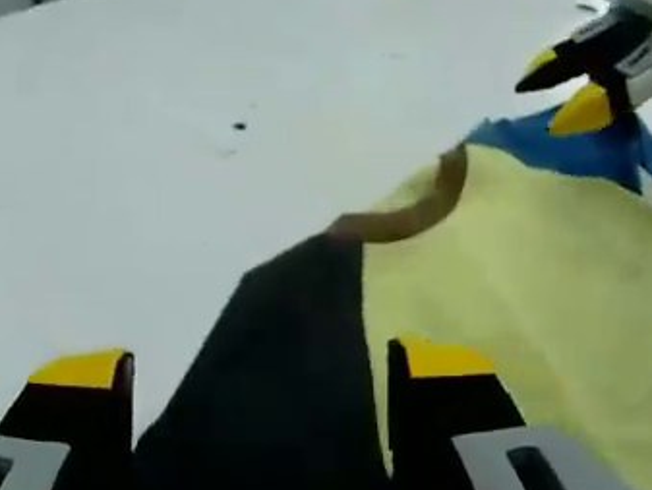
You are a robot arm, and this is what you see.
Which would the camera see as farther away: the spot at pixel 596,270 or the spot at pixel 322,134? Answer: spot at pixel 322,134
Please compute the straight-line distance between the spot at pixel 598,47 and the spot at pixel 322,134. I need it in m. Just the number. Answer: 0.233
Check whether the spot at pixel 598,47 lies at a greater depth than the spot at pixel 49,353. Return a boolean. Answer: true
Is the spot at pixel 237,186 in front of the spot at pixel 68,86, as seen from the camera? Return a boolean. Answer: true
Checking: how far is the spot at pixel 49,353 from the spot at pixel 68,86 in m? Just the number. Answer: 0.281
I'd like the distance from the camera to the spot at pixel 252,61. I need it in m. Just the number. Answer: 0.371
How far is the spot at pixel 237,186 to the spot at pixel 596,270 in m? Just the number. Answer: 0.233
